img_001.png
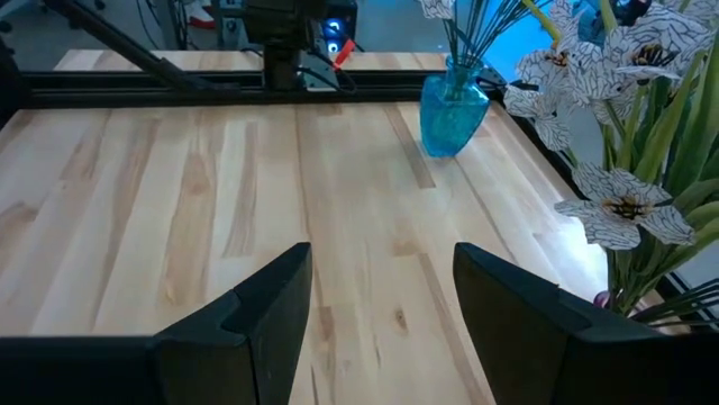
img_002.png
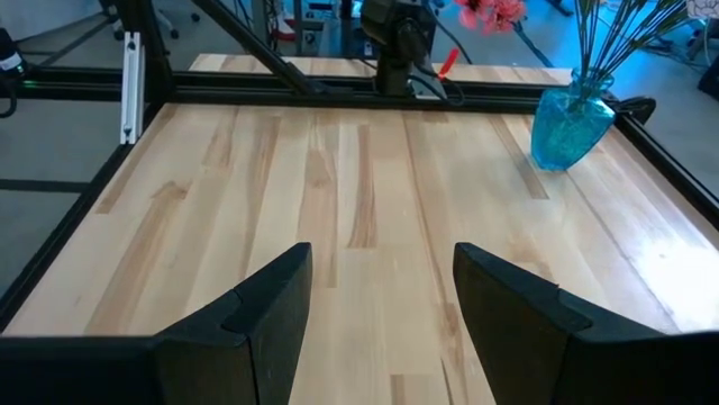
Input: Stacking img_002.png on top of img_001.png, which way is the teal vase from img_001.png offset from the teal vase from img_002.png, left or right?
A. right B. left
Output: B
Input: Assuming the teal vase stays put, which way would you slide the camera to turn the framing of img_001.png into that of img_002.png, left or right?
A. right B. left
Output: B
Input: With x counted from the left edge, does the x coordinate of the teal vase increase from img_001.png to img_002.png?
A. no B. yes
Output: B
